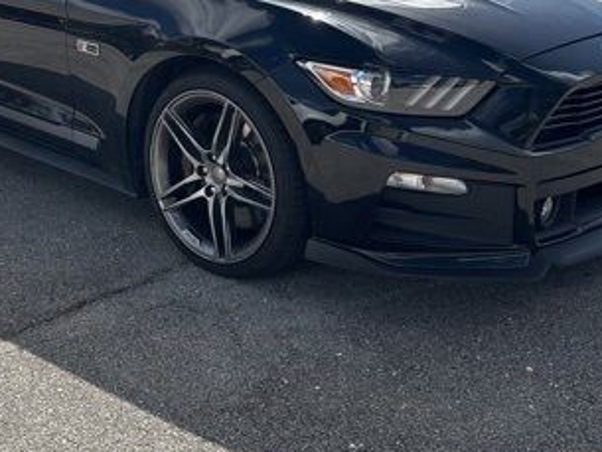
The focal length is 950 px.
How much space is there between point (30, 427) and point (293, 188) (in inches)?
43.6

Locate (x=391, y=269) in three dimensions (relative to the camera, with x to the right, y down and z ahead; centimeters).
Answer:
(28, 13, 299)

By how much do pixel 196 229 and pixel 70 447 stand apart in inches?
48.1

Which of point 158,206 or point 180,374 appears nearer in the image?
point 180,374

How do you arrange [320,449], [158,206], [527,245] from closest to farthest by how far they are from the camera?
1. [320,449]
2. [527,245]
3. [158,206]

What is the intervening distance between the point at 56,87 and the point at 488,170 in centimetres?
189

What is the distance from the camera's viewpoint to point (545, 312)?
10.6 ft

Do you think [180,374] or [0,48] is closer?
[180,374]

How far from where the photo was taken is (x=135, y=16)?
11.2 ft

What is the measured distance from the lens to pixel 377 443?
2552 millimetres

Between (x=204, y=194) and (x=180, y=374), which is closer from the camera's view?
(x=180, y=374)

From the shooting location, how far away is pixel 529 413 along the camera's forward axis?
2.68 m

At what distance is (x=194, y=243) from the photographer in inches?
139

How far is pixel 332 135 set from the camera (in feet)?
9.69

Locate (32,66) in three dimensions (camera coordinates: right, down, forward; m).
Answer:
(-1.14, -0.68, 3.91)

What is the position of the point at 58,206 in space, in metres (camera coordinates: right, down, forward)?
(-1.09, -0.09, 4.19)

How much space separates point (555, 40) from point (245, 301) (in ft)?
4.43

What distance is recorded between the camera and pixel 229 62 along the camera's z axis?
315cm

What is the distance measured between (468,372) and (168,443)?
92cm

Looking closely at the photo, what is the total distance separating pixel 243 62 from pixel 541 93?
37.5 inches

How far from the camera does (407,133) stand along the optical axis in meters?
2.89

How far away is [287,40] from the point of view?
9.95 feet

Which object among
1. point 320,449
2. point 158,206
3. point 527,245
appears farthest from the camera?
point 158,206
